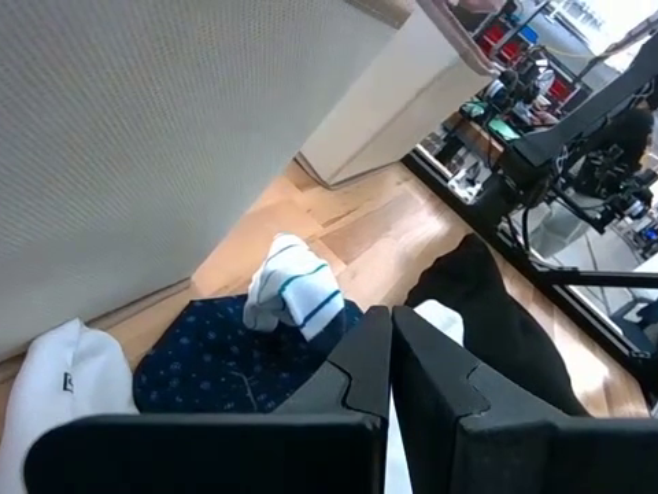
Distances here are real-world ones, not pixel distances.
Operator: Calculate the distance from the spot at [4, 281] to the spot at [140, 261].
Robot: 69mm
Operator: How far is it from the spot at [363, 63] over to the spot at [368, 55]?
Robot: 7mm
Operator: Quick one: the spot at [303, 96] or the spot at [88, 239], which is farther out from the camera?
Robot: the spot at [303, 96]
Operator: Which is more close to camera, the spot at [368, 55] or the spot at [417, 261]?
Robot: the spot at [368, 55]
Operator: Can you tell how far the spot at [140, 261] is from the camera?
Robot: 209mm
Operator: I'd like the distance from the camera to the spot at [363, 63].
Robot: 201mm
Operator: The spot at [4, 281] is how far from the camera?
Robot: 141mm
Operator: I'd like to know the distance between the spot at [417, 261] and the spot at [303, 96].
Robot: 361mm
